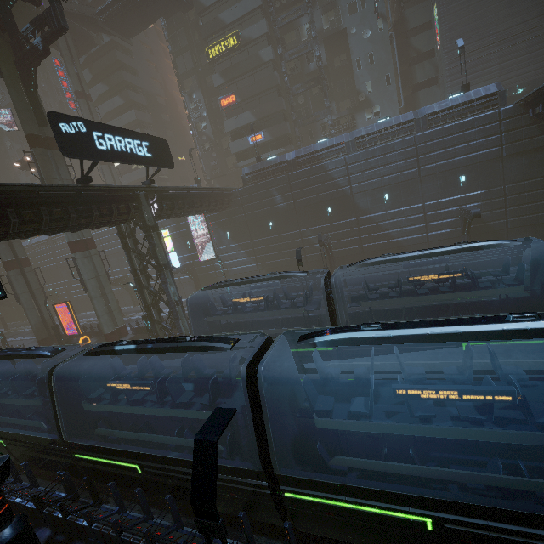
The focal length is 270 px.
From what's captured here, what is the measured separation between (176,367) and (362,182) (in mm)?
23717

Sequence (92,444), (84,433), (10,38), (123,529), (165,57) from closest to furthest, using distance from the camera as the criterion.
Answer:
(123,529) → (92,444) → (84,433) → (10,38) → (165,57)

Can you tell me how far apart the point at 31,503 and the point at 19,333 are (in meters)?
45.1

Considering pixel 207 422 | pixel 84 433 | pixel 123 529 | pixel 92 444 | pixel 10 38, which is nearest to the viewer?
pixel 207 422

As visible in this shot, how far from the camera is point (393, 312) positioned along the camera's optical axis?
13.9 metres

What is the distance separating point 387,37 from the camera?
107 feet

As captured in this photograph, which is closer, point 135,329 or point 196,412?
point 196,412

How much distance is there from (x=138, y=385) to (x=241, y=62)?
41.8 m

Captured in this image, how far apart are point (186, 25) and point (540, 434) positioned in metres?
54.5

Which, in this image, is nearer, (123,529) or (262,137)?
(123,529)

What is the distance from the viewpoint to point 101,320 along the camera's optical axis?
25.5 meters

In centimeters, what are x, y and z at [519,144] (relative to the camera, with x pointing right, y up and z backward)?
(1968, 1010, -2161)

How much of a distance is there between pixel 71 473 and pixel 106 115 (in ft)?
184

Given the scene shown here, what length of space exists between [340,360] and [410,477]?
6701 millimetres

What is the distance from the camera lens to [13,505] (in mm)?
9688

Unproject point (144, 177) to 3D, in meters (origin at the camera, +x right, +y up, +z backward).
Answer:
(-22.88, 17.06, -48.97)

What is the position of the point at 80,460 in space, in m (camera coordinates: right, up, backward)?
(-7.05, -6.93, -10.01)

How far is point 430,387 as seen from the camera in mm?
5066

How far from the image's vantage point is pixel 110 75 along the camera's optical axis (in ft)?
154

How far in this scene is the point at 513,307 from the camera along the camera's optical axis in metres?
12.0

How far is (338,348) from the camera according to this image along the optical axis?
13.3 m

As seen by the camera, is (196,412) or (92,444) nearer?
(196,412)

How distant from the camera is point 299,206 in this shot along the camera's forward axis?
94.8 ft
